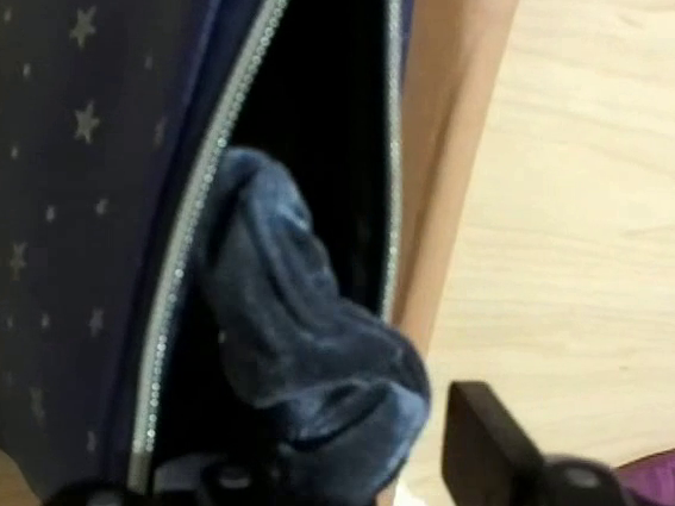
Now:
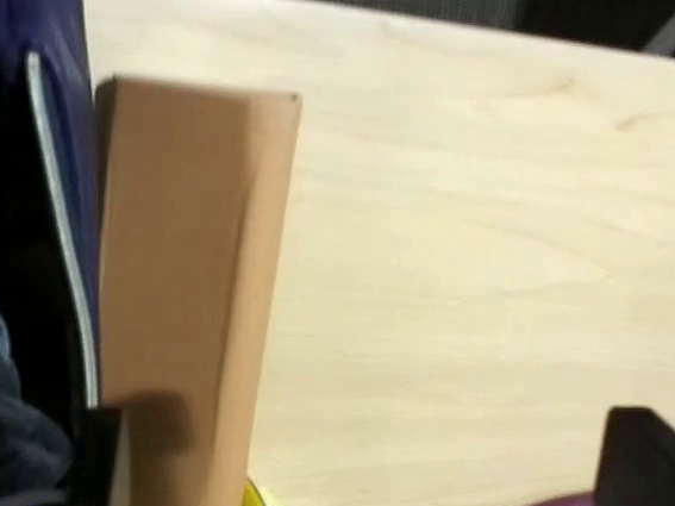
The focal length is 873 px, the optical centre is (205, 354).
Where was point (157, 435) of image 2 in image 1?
hidden
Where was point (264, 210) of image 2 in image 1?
[473, 111]
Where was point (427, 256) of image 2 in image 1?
[556, 190]
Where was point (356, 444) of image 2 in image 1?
hidden
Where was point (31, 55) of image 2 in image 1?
out of view
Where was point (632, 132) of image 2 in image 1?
out of view
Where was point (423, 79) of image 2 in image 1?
out of view
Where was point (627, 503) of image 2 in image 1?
on the gripper
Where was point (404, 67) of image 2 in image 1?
out of view
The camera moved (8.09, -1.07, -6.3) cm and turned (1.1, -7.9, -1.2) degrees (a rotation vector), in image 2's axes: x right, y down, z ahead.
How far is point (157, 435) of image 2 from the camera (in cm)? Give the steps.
In image 1: hidden, so can't triangulate
Depth by eye ~ 31.4 cm
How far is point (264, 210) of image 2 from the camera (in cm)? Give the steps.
In image 1: (473, 111)
Lens distortion: small
Corrected for the turn = (473, 111) rotated by (-1.1, 7.9, 1.2) degrees = (615, 123)
Parallax in x = 615 - 264 = 351 px
Pixels from centre = 615 - 205 = 410 px
Depth = (focal length * move right - pixels from centre * move ahead) / parallax = (873 * 8.09 - 410 * (-6.3)) / 351 = (7062.57 - (-2583)) / 351 = 9645.57 / 351 = 27.5 cm
